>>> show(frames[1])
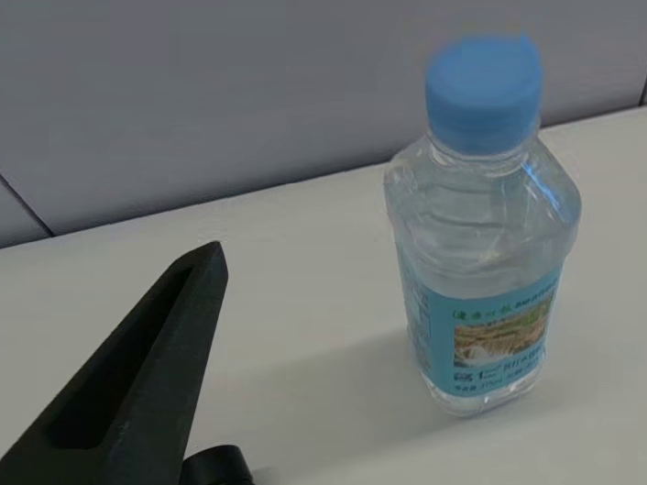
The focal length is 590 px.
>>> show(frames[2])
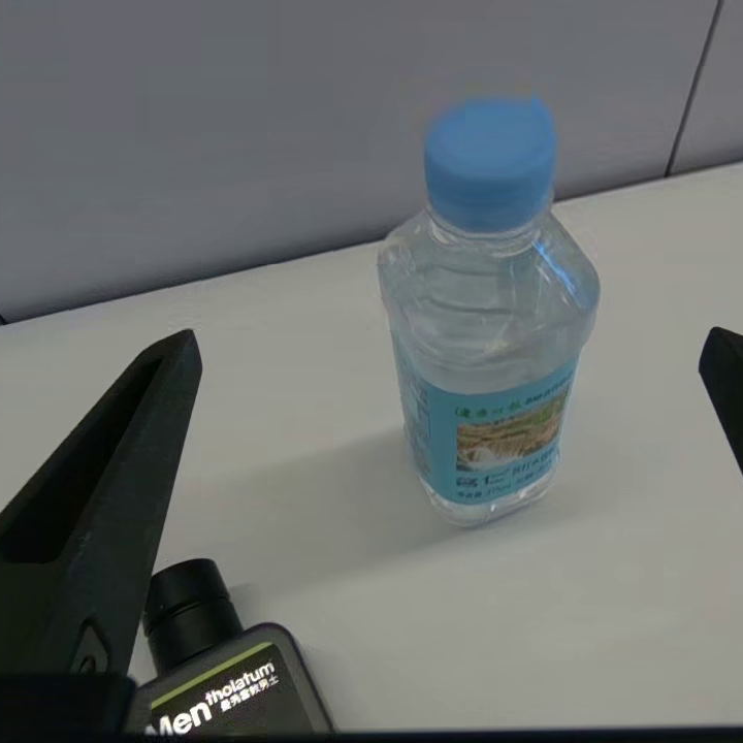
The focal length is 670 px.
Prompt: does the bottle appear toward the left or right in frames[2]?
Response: right

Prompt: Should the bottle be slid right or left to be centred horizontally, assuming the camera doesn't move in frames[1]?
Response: left

